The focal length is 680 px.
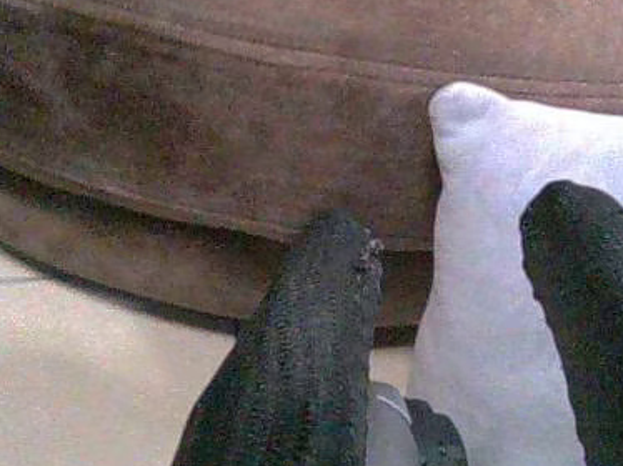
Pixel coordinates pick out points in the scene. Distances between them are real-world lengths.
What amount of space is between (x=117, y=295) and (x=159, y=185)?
9.62 inches

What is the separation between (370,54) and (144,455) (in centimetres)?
37.3

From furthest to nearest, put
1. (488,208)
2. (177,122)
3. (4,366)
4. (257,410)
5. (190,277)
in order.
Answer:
(4,366) → (190,277) → (177,122) → (488,208) → (257,410)

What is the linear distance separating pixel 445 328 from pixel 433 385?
30 mm

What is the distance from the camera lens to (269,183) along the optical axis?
0.328 meters

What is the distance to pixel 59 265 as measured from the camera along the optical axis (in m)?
0.509

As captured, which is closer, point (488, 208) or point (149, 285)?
point (488, 208)

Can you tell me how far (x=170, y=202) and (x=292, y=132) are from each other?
0.098 m

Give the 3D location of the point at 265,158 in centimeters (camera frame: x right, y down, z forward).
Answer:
(-2.1, -3.4, 31.3)

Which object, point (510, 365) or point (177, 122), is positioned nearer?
point (510, 365)

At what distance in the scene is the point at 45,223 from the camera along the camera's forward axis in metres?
0.457

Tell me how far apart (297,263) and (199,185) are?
0.871ft

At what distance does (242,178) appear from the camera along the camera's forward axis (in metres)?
0.330

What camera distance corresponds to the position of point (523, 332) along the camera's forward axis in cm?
25.8

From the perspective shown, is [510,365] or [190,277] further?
[190,277]

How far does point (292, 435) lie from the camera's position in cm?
6.3

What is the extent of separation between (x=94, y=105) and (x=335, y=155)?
10.8cm

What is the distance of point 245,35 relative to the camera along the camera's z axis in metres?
0.262

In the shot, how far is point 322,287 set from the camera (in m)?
0.078

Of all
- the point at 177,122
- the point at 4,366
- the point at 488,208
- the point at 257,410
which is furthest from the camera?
the point at 4,366

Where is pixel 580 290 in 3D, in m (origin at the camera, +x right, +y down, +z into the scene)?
(0.032, 0.007, 0.077)

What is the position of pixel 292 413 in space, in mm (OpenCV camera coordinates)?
(-2, 17, 64)

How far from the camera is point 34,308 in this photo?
21.89 inches
